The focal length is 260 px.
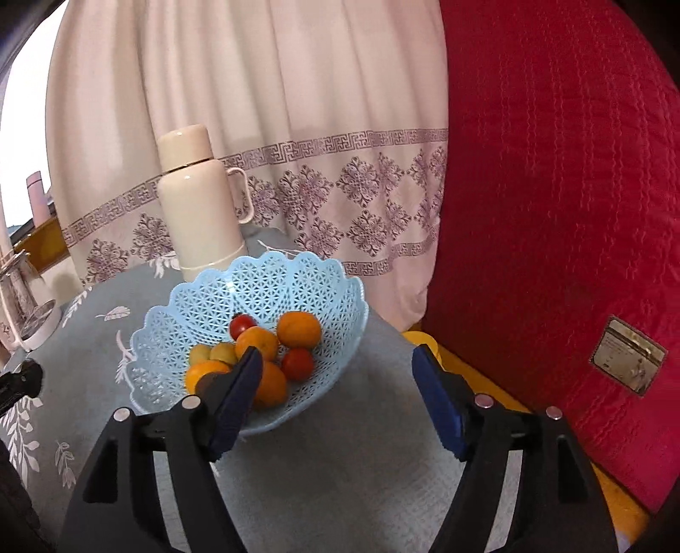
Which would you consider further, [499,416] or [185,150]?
[185,150]

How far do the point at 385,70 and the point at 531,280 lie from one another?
0.809 meters

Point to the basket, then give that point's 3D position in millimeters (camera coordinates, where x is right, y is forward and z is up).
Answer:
(289, 281), at (-52, 281, -1)

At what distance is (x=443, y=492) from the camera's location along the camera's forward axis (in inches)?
4.01

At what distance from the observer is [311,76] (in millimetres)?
546

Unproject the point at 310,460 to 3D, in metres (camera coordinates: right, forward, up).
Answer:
(-0.017, 0.139, -0.115)

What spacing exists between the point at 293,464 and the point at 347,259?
73.2 cm

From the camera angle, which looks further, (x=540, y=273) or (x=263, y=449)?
(x=540, y=273)

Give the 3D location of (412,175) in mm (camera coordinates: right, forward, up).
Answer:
(250, 797, 348)

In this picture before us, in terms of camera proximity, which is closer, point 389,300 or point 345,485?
point 345,485

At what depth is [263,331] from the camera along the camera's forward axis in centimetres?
20.3

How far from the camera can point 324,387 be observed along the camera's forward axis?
13.3 centimetres

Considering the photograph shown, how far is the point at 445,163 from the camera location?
2.930 ft

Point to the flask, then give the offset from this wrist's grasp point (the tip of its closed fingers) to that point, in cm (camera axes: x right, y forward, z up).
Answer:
[196, 200], offset (-20.8, 20.1, 15.4)

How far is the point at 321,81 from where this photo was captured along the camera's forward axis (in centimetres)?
56.1

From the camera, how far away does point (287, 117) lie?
513mm

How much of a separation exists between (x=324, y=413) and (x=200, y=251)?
308 mm

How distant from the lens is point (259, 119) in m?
0.531

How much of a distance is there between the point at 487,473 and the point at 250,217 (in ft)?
1.524
